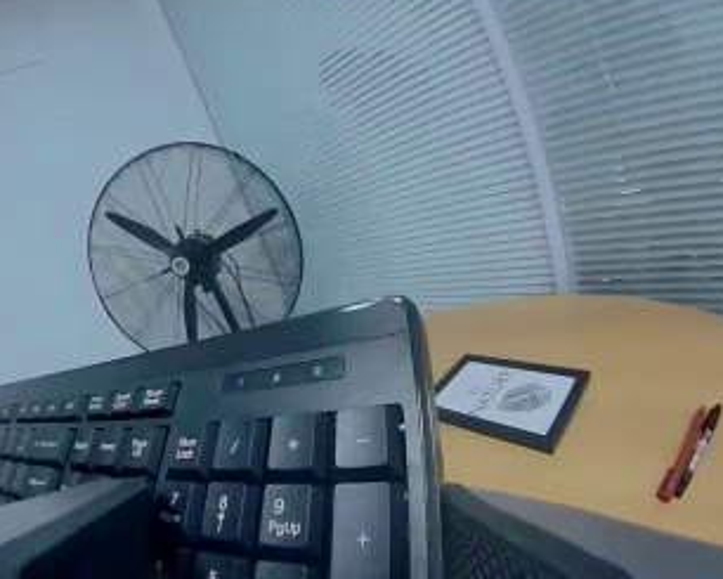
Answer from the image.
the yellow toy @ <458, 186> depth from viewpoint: not visible
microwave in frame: no
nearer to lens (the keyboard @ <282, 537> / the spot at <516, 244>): the keyboard @ <282, 537>
